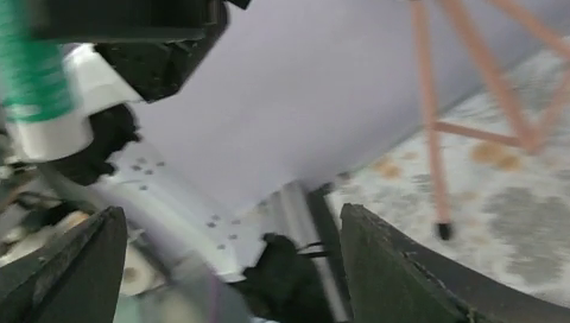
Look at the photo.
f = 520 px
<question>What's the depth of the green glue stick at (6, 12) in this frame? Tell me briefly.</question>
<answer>11.9 cm or so.</answer>
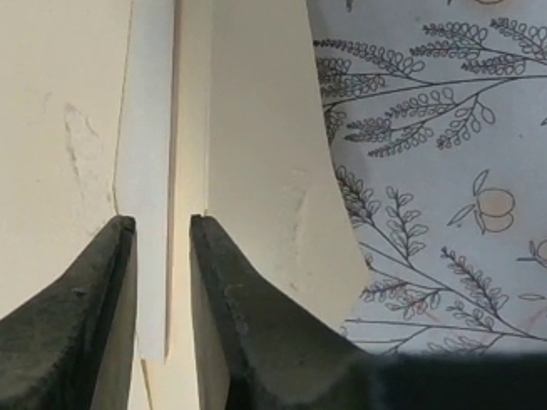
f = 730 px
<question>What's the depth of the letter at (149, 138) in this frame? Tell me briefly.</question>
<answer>21.4 cm or so.</answer>
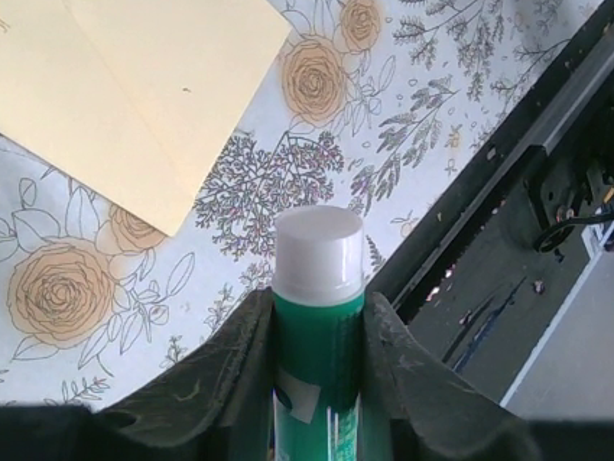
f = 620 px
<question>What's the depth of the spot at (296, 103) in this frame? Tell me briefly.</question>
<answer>29.2 cm or so.</answer>
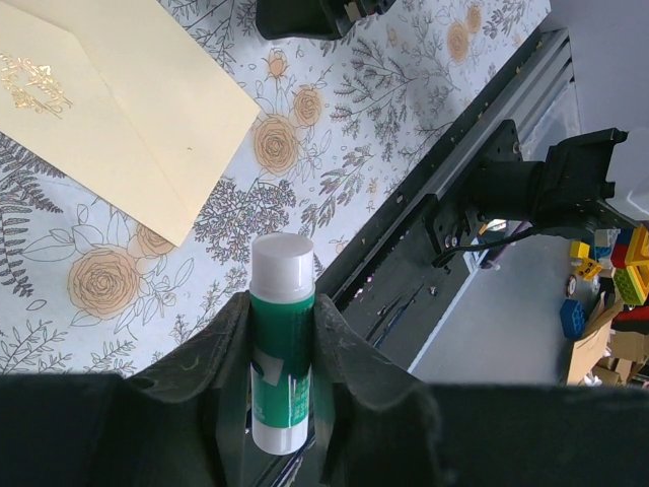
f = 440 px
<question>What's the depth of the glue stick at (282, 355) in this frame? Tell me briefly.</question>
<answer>12.9 cm or so.</answer>
